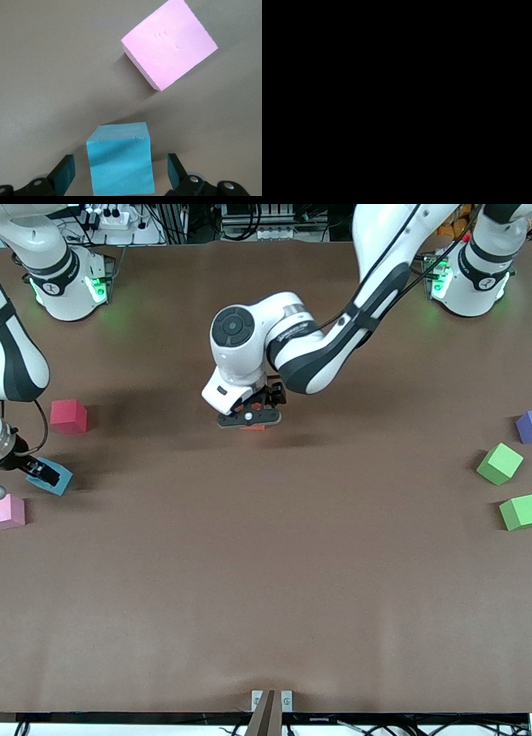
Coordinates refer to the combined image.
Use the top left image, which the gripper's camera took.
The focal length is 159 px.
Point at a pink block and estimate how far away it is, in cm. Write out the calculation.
Location: (169, 48)
Opposite edges: (147, 17), (188, 71)
Size in pixels = √((188 - 147)² + (71 - 17)²) = 68 px
Actual size ≈ 5.8 cm
Depth = focal length × actual size / size in pixels = 159 × 5.8 / 68 = 13.6 cm
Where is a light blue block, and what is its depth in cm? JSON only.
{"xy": [121, 163], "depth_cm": 15.0}
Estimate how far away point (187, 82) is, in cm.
19.7
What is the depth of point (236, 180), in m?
0.209
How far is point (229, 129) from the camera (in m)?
0.201
